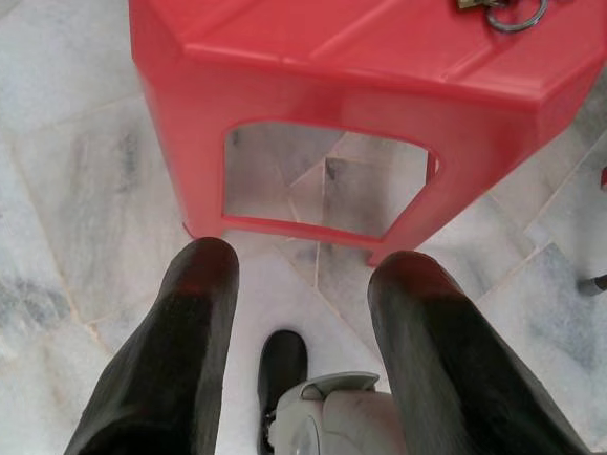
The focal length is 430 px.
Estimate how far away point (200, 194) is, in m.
0.414
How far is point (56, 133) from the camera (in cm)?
68.1
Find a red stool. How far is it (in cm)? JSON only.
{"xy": [416, 72], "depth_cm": 22.9}
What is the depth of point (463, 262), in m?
0.677
